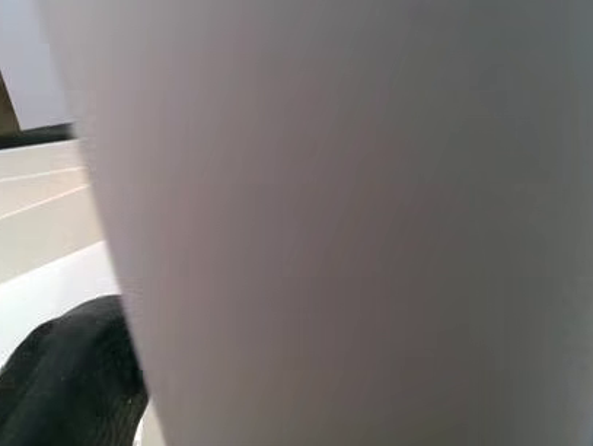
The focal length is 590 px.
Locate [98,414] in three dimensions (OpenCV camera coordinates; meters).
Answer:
(-0.024, 0.023, 0.069)

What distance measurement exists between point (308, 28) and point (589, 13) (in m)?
0.022

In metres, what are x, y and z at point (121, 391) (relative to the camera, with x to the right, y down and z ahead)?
(-0.022, 0.022, 0.074)

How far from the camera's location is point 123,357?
0.248 ft

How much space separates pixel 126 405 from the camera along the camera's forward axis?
0.075 metres

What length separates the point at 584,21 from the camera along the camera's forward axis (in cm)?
4.7

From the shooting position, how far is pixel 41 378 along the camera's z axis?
65mm

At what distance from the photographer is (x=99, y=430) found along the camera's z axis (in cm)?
6.9

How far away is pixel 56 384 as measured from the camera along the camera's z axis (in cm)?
6.5

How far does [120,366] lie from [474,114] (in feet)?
0.175

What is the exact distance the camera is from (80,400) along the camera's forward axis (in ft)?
0.218

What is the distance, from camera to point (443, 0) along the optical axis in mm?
44

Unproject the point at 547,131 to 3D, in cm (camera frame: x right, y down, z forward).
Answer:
(2.1, -0.7, 4.9)

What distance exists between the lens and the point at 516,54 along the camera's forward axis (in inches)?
1.82

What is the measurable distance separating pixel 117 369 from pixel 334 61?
50 mm
